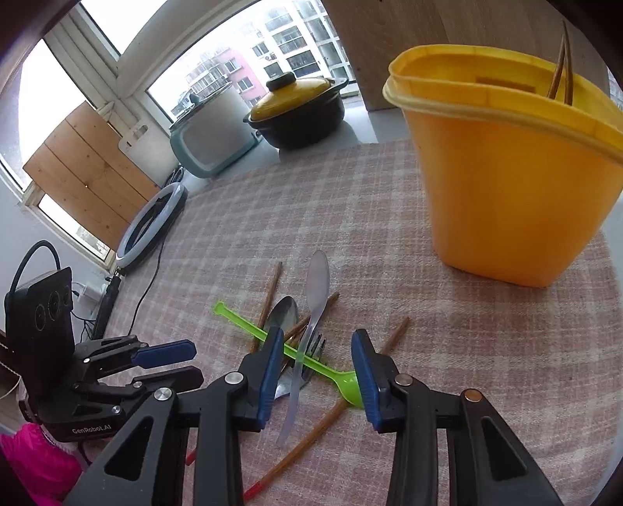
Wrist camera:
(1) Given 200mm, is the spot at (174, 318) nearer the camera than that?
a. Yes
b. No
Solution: b
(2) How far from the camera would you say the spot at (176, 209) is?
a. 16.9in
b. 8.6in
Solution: a
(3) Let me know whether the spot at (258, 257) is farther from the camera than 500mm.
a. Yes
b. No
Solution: b
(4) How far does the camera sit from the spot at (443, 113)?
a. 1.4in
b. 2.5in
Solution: b
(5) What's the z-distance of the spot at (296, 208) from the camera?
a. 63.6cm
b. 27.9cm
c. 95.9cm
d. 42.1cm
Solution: b
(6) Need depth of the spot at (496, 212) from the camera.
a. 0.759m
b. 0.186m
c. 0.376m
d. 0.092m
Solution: d
